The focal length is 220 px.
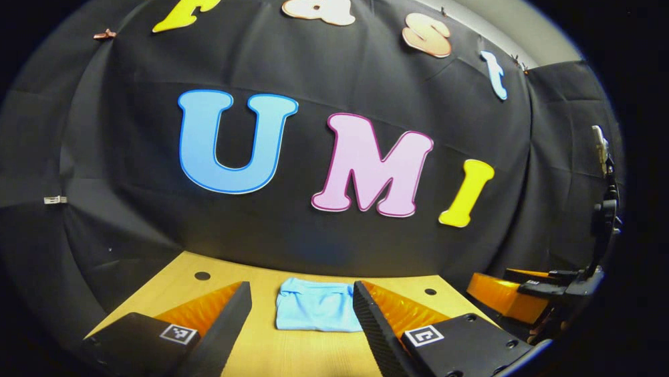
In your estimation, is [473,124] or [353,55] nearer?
[353,55]

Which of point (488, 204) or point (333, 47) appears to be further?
point (488, 204)

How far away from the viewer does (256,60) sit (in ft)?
1.482

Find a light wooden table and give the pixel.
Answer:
[292,371]

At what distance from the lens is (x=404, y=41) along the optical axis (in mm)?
526

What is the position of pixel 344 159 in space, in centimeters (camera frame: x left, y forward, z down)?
(-2.7, 57.1, -8.8)

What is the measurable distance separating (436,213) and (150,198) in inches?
36.85

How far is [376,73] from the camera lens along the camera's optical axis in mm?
535

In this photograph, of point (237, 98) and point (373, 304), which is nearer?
point (373, 304)

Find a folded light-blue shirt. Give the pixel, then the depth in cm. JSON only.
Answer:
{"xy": [315, 305], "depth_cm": 53.5}

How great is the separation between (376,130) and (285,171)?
0.279 metres

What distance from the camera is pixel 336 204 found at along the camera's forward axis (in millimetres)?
604

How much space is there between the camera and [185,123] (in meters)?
0.447

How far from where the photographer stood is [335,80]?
51.8 centimetres

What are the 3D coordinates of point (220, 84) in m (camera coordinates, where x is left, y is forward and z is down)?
(0.287, 0.445, -0.311)

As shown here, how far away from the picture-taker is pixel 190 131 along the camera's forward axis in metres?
0.456

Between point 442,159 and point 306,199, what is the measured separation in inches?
17.82

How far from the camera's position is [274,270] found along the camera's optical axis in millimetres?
689

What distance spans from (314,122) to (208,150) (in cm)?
28.8
